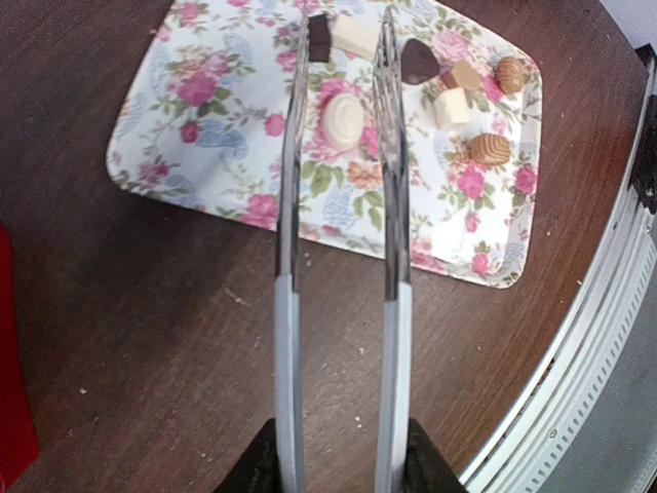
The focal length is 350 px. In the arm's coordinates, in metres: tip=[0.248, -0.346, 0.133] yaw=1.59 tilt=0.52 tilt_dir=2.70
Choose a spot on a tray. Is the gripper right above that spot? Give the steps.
Tray: at (197, 141)
Where the gripper would land: (341, 436)
Gap right in the picture ~ -0.063 m
Gap up in the picture ~ 0.126 m
Picture right, in the arm's axes = (cos(yaw), sin(yaw)) = (cos(1.59), sin(1.59)) = (-0.019, 1.000)
Picture up, in the arm's axes = (-sin(yaw), cos(yaw)) = (-1.000, -0.019)
Move = gap right * picture right + gap up * picture up = -0.063 * (-0.019, 1.000) + 0.126 * (-1.000, -0.019) = (-0.125, -0.065) m
New position = tip + move = (0.248, -0.346) + (-0.125, -0.065) = (0.123, -0.411) m
Length of the move = sqrt((-0.125)**2 + (-0.065)**2) = 0.141 m
Lined up (within 0.02 m)? 0.141 >= 0.02, so no
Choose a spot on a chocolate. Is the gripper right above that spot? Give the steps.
Chocolate: at (421, 66)
Where the gripper would land: (341, 436)
Gap right in the picture ~ 0.081 m
Gap up in the picture ~ 0.188 m
Picture right, in the arm's axes = (cos(yaw), sin(yaw)) = (cos(1.59), sin(1.59)) = (-0.019, 1.000)
Picture up, in the arm's axes = (-sin(yaw), cos(yaw)) = (-1.000, -0.019)
Move = gap right * picture right + gap up * picture up = 0.081 * (-0.019, 1.000) + 0.188 * (-1.000, -0.019) = (-0.190, 0.077) m
New position = tip + move = (0.248, -0.346) + (-0.190, 0.077) = (0.058, -0.269) m
Length of the move = sqrt((-0.190)**2 + 0.077**2) = 0.205 m
Lined up (within 0.02 m)? 0.205 >= 0.02, so no
